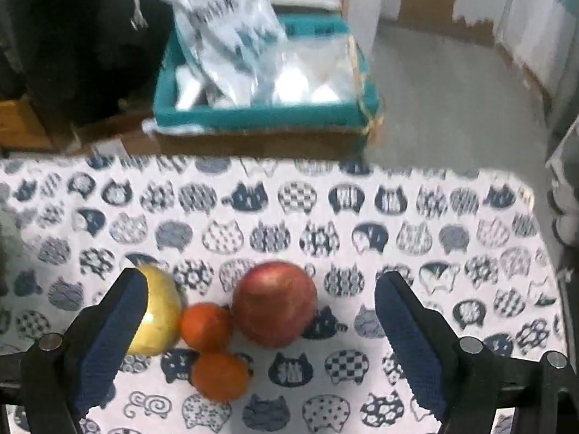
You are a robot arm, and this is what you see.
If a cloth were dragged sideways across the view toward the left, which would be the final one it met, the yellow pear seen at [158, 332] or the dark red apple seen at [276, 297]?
the yellow pear

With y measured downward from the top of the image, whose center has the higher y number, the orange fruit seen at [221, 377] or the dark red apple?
the orange fruit

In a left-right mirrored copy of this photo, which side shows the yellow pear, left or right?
right

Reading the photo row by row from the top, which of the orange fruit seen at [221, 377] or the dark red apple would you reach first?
the dark red apple

